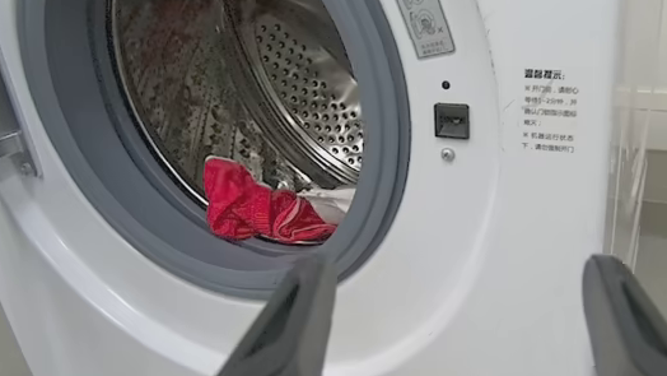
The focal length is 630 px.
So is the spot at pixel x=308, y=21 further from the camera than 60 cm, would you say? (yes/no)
Yes.
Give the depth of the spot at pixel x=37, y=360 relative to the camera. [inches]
Approximately 28.7 in.
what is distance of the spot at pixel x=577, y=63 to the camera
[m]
Approximately 0.321 m.
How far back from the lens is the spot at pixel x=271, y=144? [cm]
Approximately 91.0 cm.
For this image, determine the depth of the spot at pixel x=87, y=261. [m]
Approximately 0.636 m.
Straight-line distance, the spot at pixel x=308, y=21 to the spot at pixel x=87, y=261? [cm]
Approximately 41.2 cm.
